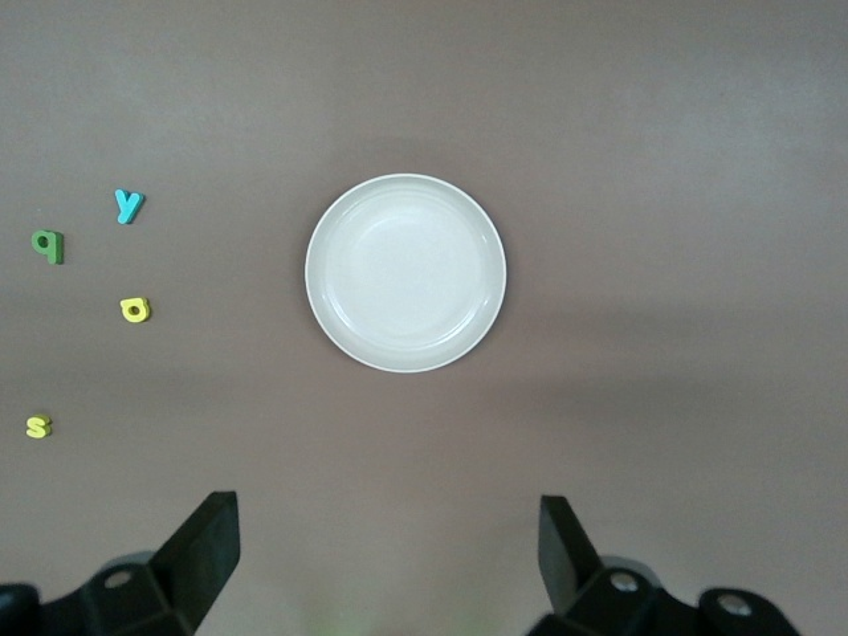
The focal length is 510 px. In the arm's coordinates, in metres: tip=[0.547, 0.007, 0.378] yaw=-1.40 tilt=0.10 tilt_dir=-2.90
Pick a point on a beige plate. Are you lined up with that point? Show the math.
Beige plate: at (406, 272)
Where the gripper would land: (410, 300)
Gap right in the image ≈ -0.004 m
Gap up in the image ≈ 0.029 m
Image right, in the arm's axes = (cos(yaw), sin(yaw)) = (cos(-1.40), sin(-1.40)) = (0.170, -0.985)
Image up, in the arm's axes = (-sin(yaw), cos(yaw)) = (0.985, 0.170)
Move = gap right · image right + gap up · image up = -0.004 · (0.170, -0.985) + 0.029 · (0.985, 0.170) = (0.028, 0.009) m
Goal = tip + move = (0.547, 0.007) + (0.028, 0.009) = (0.575, 0.016) m
Distance to move = √(0.028² + 0.009²) = 0.029 m
Lined up (within 0.02 m)? 0.029 ≥ 0.02, so no
